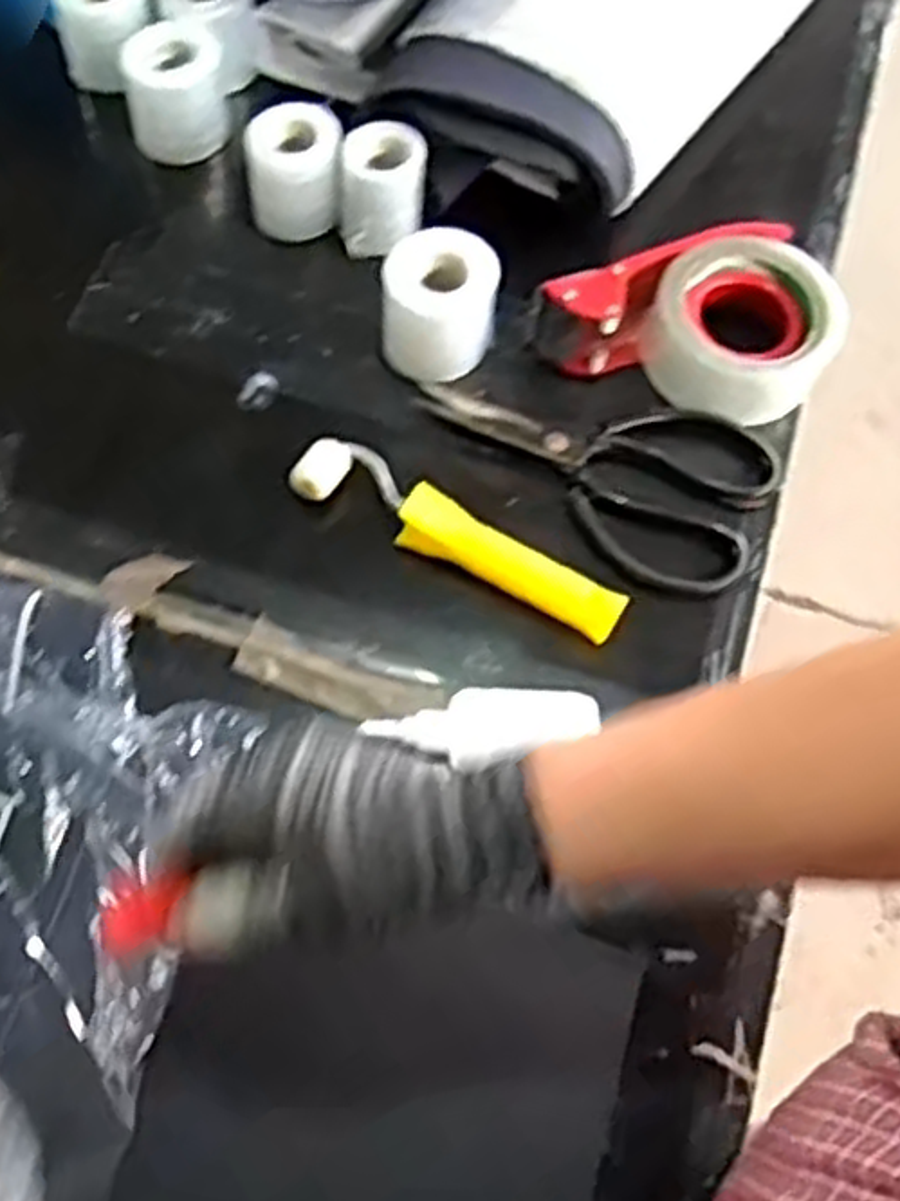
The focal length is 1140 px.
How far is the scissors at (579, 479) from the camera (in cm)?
67.9
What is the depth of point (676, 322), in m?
0.665
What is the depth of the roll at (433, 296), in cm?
71.0
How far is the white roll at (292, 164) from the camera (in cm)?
76.5
